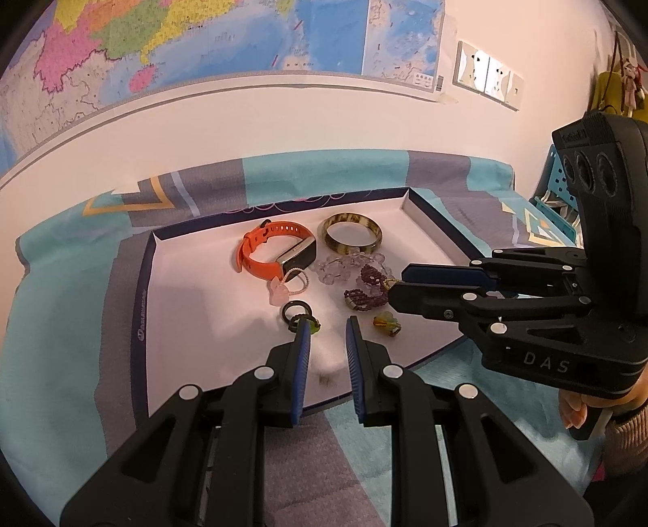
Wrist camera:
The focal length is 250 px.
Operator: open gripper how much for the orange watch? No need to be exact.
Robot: Looks like 7 cm.
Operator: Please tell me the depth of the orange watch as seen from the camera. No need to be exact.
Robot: Looks like 20 cm.
